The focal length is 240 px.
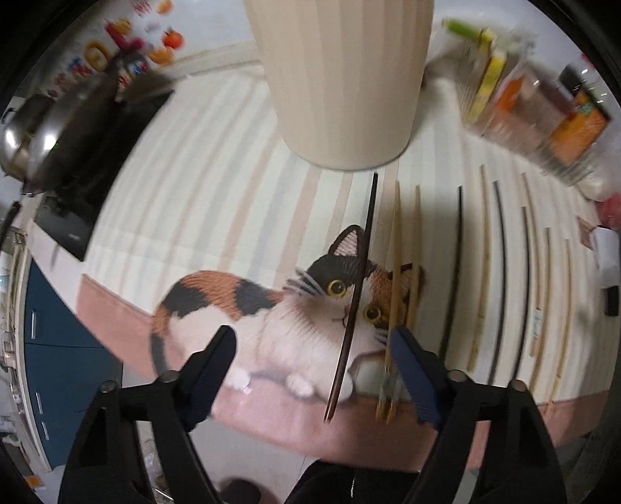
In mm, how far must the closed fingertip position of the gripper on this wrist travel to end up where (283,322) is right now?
97

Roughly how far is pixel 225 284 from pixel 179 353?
10.1 cm

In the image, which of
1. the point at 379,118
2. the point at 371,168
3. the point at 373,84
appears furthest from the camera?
the point at 371,168

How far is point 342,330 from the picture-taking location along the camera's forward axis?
213 mm

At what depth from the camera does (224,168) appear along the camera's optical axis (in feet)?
0.893

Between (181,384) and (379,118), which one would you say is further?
(379,118)

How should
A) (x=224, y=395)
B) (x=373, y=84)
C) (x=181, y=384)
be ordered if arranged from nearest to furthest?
(x=181, y=384) → (x=373, y=84) → (x=224, y=395)

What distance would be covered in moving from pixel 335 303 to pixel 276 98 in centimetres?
20.6

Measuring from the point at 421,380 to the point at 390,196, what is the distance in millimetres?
201

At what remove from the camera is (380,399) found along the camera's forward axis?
0.192m

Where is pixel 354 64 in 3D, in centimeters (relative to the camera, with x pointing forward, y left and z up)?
(11.8, -3.0, 13.6)

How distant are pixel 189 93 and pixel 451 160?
0.479m

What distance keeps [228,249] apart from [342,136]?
164 mm

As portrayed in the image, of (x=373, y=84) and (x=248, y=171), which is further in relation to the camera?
(x=248, y=171)

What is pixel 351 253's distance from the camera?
22.8cm

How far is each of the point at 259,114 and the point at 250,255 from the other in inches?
8.35

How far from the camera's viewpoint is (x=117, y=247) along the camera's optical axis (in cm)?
27.3

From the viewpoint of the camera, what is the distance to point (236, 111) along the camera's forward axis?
29.8 cm

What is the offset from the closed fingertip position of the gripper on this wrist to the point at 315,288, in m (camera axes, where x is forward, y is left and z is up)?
(0.094, -0.005, 0.011)

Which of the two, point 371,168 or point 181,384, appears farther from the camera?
point 371,168

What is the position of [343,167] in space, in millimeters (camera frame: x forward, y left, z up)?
(244, -36, 105)

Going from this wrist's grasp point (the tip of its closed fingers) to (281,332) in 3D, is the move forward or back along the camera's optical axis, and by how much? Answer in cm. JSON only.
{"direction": "forward", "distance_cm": 8.9}

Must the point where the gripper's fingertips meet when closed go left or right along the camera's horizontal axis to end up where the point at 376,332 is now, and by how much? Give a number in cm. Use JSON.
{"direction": "right", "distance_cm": 6.1}

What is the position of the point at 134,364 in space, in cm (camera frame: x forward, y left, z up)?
(22.9, 23.5, -13.5)

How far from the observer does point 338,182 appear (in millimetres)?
247

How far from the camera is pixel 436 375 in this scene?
75 millimetres

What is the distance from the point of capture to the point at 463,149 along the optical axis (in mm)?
238
